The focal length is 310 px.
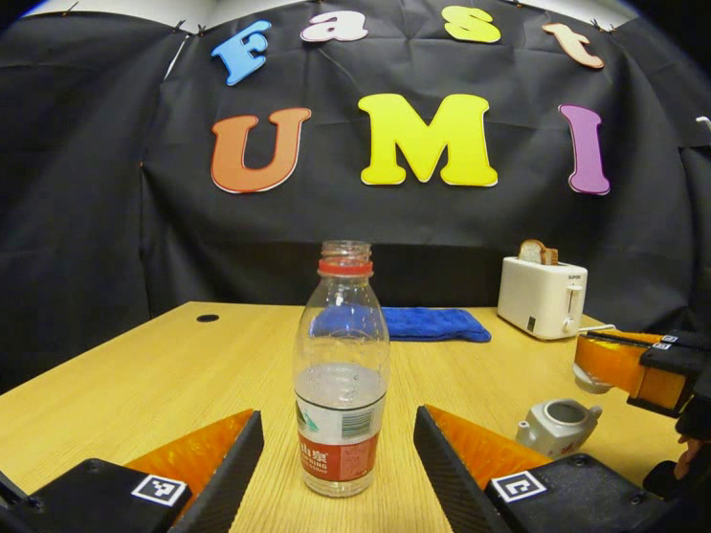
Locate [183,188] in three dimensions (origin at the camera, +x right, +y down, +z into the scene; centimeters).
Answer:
(-49.1, -26.8, 75.8)

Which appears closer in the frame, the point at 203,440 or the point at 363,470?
the point at 203,440

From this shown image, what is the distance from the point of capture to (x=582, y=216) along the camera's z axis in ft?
2.163

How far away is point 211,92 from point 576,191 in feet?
3.697

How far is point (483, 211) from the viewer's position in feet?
2.363

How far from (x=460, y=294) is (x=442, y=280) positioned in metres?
0.065

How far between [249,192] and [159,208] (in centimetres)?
31.1

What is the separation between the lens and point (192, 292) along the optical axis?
796 mm

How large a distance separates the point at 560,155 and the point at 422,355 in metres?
0.737

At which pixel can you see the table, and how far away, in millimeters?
(134, 388), 292 millimeters

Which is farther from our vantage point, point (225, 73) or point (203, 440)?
point (225, 73)

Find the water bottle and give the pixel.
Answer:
(342, 369)

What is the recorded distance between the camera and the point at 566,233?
68.8 centimetres

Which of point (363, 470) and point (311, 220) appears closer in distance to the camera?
point (363, 470)

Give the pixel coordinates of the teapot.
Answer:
(557,425)

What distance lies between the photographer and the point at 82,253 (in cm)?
58.1

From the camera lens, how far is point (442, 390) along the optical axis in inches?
13.26

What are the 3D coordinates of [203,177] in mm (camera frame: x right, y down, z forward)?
(-424, -295, 758)

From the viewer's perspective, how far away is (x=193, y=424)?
0.246 metres

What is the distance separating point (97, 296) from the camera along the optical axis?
621 mm
